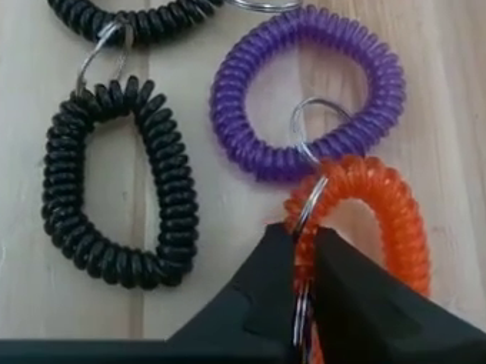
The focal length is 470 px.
Suppose I rotate this shot 90° counterclockwise to make it portrait. Will the purple keychain near (276, 163) sit higher or lower in the frame than the black spring keychain near (133, 267)?
A: lower
B: higher
Answer: B
When the black spring keychain near (133, 267) is spotted after the purple keychain near (276, 163) during a straight side-to-side glance across the photo, toward which side, left or right, is the glance moving?
A: left
B: right
Answer: A
